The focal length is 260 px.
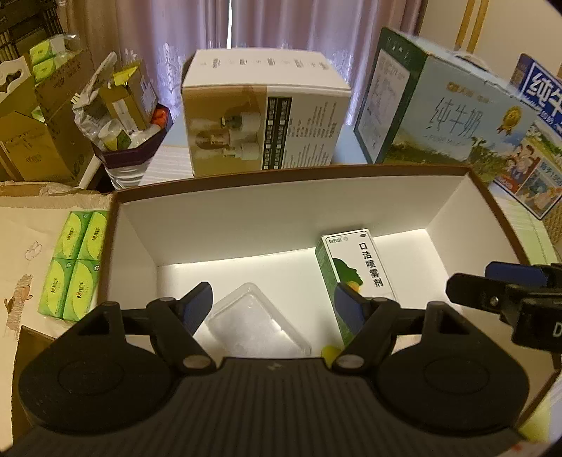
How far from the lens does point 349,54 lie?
3.328 feet

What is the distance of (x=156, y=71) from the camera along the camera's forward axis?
3.554 feet

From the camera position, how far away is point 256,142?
0.973 feet

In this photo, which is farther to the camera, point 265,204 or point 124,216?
point 265,204

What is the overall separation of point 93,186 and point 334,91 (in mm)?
903

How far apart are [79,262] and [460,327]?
1.937 feet

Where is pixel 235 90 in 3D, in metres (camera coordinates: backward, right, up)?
(-0.238, -0.039, 0.133)

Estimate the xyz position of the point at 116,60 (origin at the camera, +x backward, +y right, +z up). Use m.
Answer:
(-0.646, -0.543, 0.558)

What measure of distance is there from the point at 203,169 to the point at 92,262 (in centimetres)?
33.4

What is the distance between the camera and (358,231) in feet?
0.870

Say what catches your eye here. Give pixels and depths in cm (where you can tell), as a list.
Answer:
- green-and-white oral spray carton (355, 270): 24.0 cm
- clear plastic rectangular tray (256, 323)

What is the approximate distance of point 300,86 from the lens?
0.246 m

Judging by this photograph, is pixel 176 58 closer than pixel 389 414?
No

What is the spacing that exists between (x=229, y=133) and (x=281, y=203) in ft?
0.399

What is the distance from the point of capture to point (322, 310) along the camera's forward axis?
0.246 meters

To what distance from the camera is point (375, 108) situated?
336mm

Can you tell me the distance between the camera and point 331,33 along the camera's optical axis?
3.113 ft

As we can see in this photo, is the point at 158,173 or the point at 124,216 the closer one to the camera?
the point at 124,216
